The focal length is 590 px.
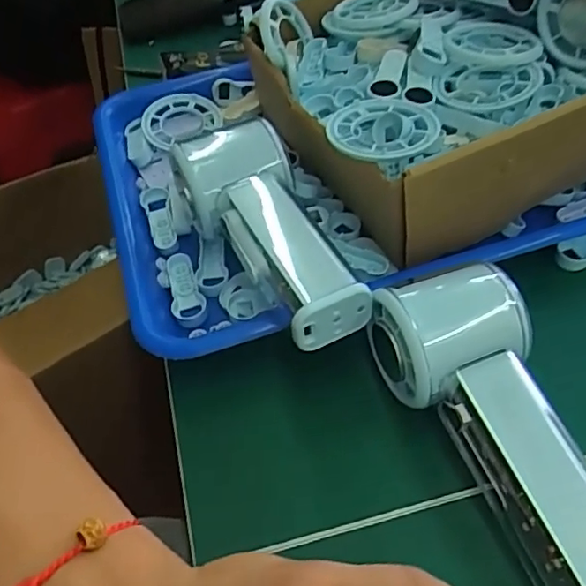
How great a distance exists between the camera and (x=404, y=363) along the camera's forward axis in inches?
10.49

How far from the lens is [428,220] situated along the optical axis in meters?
0.303

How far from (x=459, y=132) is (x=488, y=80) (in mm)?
42

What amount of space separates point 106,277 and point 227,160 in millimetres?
418

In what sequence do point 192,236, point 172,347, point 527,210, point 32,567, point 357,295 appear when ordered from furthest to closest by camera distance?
1. point 192,236
2. point 527,210
3. point 172,347
4. point 357,295
5. point 32,567

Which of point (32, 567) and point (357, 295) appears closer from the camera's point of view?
point (32, 567)

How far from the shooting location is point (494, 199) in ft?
1.004

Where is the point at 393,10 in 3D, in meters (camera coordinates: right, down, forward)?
(0.064, -0.180, 0.377)

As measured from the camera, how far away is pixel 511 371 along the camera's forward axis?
0.250 m

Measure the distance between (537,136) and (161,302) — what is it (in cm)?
21.5

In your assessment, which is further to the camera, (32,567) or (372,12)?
(372,12)

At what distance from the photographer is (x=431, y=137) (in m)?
0.294

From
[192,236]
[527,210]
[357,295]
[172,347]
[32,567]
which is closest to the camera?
[32,567]

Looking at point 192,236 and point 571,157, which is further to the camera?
point 192,236

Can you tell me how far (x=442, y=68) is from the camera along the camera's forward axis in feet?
1.106

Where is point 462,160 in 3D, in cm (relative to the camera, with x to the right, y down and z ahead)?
(8.0, -6.2, 27.9)

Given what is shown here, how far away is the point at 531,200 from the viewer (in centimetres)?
32.8

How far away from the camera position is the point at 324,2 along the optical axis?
404 millimetres

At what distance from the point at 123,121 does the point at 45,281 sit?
0.511m

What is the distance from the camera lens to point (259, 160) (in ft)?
1.074

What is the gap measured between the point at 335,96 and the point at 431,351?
0.160m

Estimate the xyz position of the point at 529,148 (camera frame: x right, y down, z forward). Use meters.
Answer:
(0.115, -0.070, 0.289)

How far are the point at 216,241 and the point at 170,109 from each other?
142 mm
